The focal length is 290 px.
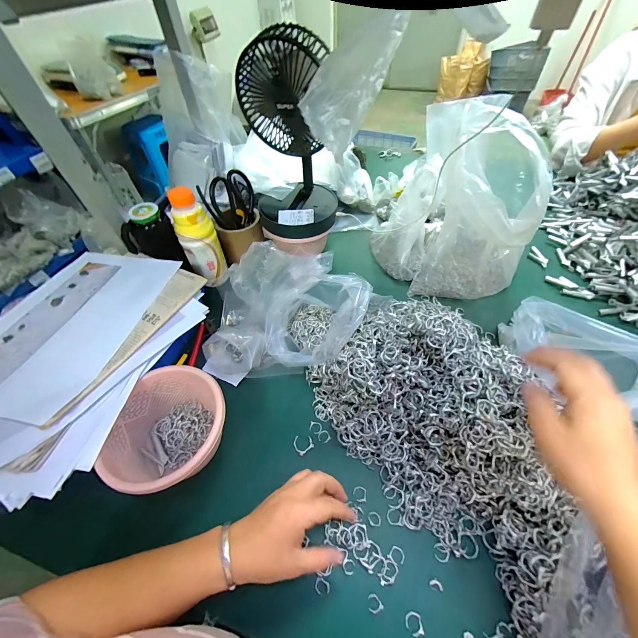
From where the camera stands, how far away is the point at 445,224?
581 millimetres

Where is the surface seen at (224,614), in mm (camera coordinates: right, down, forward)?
(-102, 318, 314)

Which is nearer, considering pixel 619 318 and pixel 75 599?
pixel 75 599

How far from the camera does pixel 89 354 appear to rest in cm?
51.2

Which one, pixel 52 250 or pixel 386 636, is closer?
pixel 386 636

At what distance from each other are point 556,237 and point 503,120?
0.332 metres

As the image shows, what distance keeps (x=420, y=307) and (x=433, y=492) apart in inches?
9.99

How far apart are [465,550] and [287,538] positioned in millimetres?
215

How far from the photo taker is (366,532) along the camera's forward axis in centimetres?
35.1

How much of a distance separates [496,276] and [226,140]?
2.164 ft

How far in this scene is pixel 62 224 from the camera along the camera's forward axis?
6.654ft

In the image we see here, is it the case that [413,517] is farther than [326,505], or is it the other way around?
[413,517]

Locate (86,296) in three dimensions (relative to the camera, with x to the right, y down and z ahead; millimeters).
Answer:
(-391, -38, 490)

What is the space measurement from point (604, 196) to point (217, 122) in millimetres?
886

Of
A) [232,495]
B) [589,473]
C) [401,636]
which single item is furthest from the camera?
[232,495]

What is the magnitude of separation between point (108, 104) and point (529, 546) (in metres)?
2.216

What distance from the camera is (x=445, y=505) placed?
0.354 metres

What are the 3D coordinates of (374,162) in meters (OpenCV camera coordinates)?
(0.177, -0.503, 0.934)

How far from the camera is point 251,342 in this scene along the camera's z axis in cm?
43.1

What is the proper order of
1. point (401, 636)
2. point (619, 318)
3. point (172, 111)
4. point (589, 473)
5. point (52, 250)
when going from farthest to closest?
point (52, 250), point (172, 111), point (619, 318), point (401, 636), point (589, 473)

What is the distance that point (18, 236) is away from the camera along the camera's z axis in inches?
76.54

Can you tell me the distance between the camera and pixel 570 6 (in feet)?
1.036

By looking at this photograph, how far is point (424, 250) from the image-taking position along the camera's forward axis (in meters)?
0.639
